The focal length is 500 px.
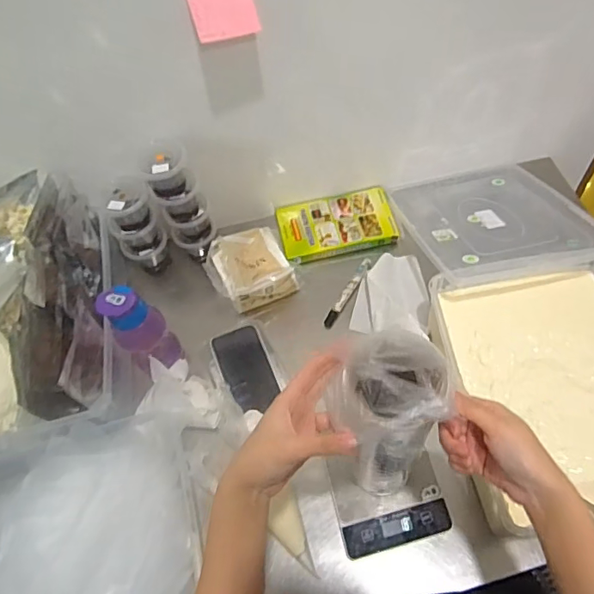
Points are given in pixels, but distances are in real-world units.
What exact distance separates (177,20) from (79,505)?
631mm

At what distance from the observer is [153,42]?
65.7 cm

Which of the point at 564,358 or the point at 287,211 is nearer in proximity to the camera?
the point at 564,358

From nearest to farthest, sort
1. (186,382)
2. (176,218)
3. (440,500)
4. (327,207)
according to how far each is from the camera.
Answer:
(440,500) → (186,382) → (176,218) → (327,207)

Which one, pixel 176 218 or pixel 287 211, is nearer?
pixel 176 218

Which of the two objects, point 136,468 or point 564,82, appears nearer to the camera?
point 136,468

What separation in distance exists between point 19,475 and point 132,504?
166 millimetres

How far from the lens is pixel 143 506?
2.206 ft

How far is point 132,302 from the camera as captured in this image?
0.67 m

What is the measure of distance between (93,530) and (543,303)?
690mm

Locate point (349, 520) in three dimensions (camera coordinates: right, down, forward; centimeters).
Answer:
(7.1, 29.6, 66.5)

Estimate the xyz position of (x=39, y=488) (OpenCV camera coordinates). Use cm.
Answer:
(-34.2, 25.7, 71.3)

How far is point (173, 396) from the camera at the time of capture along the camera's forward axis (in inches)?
28.51

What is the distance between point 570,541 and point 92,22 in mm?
737

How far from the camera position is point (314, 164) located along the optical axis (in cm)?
90.3

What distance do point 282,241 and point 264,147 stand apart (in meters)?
0.16

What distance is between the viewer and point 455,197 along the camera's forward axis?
90.4 centimetres

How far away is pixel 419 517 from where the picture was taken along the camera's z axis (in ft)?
2.15

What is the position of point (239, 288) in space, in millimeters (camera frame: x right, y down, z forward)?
(-90, -14, 819)

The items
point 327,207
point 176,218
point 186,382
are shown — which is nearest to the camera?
point 186,382

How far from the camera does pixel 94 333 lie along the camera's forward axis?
722 mm

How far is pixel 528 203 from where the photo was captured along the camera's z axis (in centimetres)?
83.7

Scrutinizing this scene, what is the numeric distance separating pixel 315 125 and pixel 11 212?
47.1cm
